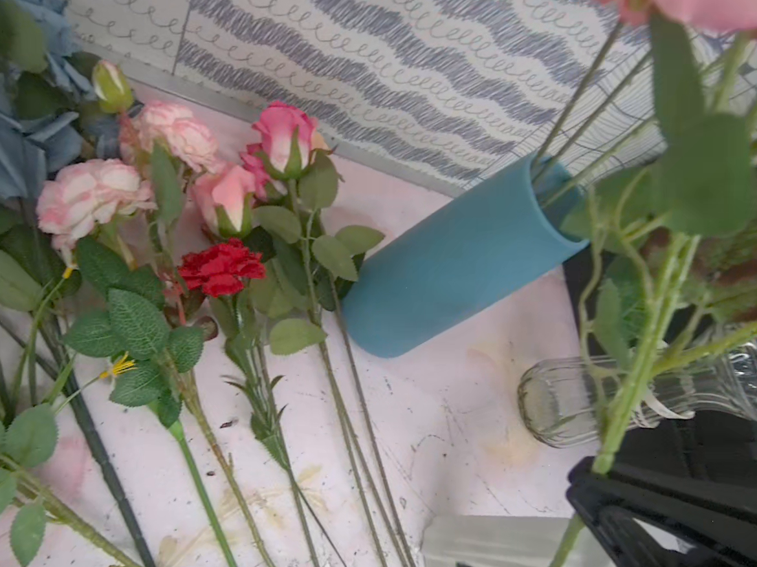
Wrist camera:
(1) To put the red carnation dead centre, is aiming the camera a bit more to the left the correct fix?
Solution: yes
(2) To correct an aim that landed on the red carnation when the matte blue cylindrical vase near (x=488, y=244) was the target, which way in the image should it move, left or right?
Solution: right
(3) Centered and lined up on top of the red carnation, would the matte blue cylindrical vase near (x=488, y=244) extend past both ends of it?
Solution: yes
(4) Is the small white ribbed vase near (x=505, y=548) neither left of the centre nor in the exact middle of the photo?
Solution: yes
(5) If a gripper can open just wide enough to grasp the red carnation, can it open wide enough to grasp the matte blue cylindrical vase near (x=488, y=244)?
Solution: no
